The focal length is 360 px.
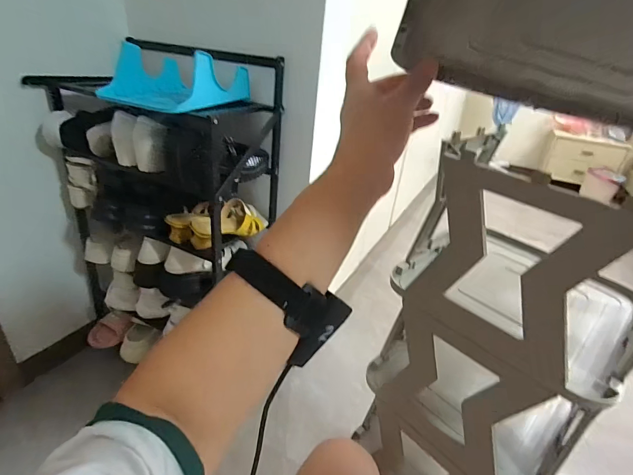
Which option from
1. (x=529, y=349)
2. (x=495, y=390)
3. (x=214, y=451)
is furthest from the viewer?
(x=495, y=390)

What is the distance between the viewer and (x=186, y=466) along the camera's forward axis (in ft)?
0.712

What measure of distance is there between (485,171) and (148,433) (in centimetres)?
31.4

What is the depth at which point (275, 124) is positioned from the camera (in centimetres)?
83.8

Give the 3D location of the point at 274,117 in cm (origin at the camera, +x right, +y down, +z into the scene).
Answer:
(-9.6, -27.4, 83.1)

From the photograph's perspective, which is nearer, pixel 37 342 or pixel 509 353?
pixel 509 353

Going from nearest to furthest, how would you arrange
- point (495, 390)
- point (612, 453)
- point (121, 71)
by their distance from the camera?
point (495, 390) → point (121, 71) → point (612, 453)

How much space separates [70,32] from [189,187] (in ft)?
2.171

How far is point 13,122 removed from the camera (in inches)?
34.63

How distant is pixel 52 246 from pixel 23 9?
59.3 centimetres

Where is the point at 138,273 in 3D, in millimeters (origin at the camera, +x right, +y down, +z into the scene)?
(-454, 92, 926)

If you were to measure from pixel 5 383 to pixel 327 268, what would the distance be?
1105 mm

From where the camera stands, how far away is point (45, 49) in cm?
94.4

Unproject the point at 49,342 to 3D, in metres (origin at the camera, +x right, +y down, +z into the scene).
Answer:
(-0.756, 0.297, 1.025)

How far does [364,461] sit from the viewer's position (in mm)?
459

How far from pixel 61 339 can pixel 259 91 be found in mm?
903

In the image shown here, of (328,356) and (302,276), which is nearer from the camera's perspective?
(302,276)

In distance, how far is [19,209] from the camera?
35.77 inches

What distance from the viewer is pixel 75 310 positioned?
42.53 inches

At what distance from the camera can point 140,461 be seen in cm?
19.1

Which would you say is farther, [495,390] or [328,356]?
[328,356]

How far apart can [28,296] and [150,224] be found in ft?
1.343

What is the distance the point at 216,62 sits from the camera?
2.367 ft
